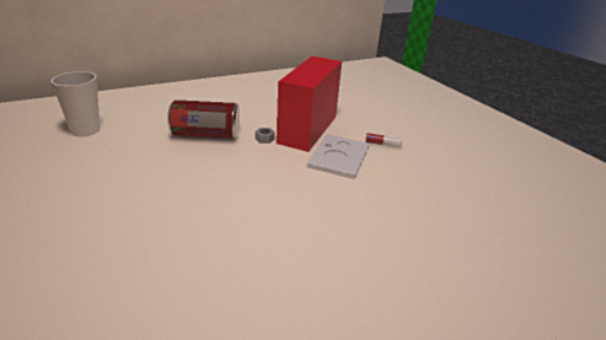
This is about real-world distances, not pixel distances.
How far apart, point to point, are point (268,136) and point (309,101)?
0.110 m
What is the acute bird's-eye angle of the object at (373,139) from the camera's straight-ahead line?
79°
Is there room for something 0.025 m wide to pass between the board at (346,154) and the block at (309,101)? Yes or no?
no
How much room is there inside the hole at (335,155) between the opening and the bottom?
0.003 m
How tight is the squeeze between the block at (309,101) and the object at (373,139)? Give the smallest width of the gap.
0.081 m
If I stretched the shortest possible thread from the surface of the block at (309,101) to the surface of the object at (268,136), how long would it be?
0.009 m
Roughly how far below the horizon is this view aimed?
34°
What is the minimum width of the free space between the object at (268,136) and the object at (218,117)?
0.033 m
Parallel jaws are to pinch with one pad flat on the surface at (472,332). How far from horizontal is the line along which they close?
90°
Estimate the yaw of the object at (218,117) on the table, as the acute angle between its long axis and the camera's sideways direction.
0°
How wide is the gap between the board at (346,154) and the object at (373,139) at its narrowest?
0.010 m
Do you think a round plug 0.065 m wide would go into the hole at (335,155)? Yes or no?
no
